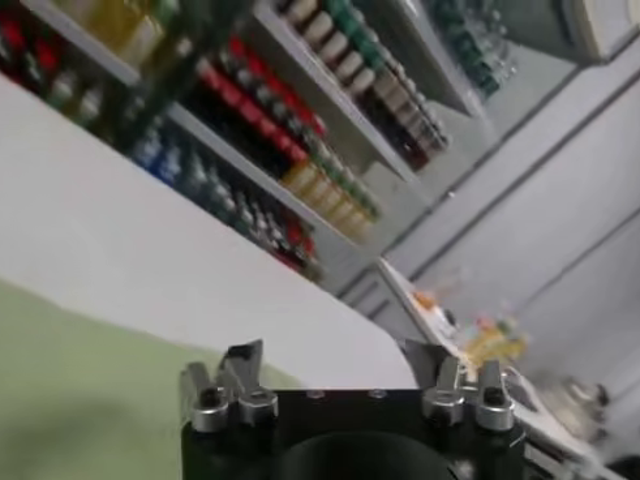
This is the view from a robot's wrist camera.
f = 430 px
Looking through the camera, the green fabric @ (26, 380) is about 22.6 centimetres away.
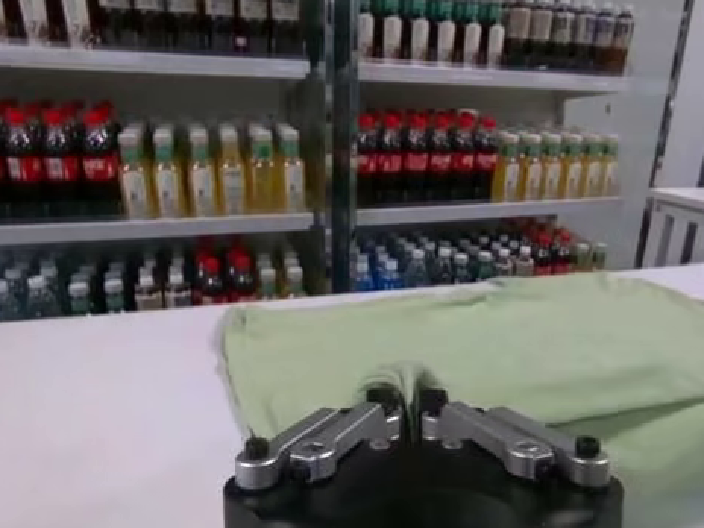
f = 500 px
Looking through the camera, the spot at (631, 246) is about 153.3 centimetres away.
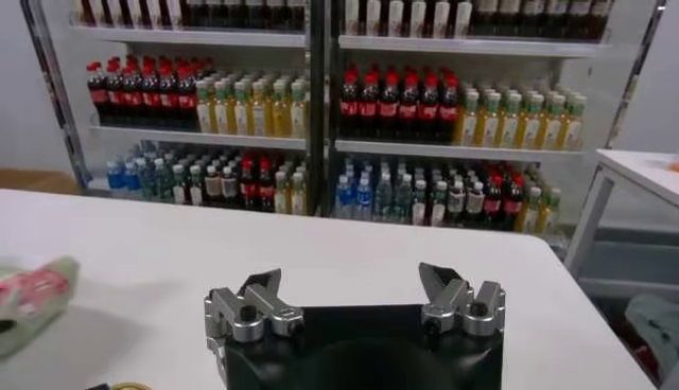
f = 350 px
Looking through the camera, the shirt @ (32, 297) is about 35.6 centimetres away.
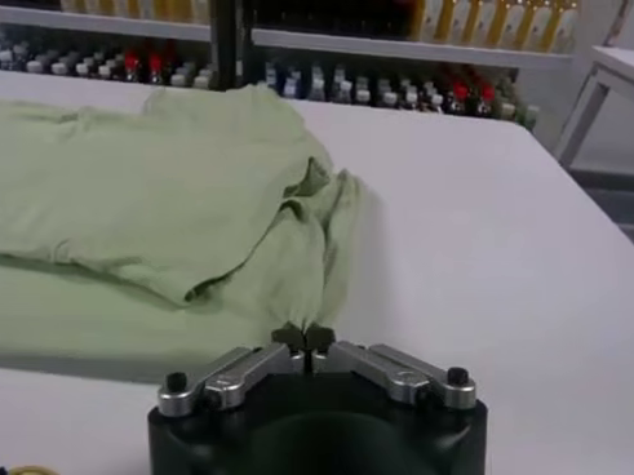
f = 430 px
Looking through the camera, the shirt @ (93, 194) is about 32.5 centimetres away.
